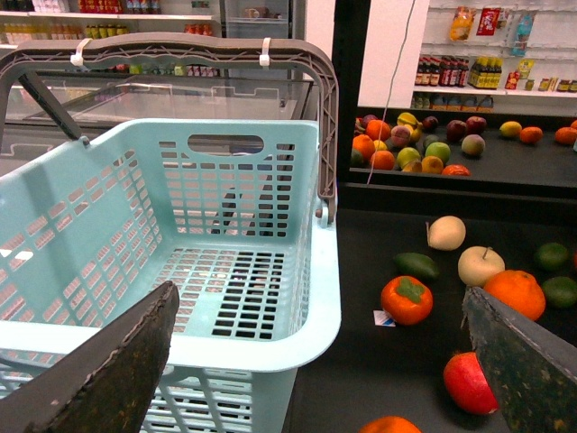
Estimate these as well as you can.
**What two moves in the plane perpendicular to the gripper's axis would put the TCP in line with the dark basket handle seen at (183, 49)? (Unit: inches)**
Aligning the claw with the dark basket handle seen at (183, 49) in the gripper frame takes 3.5 in left and 1.8 in up.

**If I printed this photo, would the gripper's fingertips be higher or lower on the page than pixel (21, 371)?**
In the photo, the gripper's fingertips appear higher than pixel (21, 371).

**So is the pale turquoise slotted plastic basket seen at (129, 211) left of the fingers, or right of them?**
I'd say left.

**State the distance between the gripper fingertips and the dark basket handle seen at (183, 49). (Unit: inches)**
9.9 in.

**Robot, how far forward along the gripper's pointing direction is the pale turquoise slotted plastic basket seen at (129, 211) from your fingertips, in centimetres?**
The pale turquoise slotted plastic basket seen at (129, 211): 35.2 cm.

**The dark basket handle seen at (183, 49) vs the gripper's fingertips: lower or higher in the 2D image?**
The dark basket handle seen at (183, 49) is higher in the 2D image.

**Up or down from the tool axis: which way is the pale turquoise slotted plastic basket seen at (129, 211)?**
In gripper coordinates, pointing straight at the pale turquoise slotted plastic basket seen at (129, 211) requires the gripper to move down.

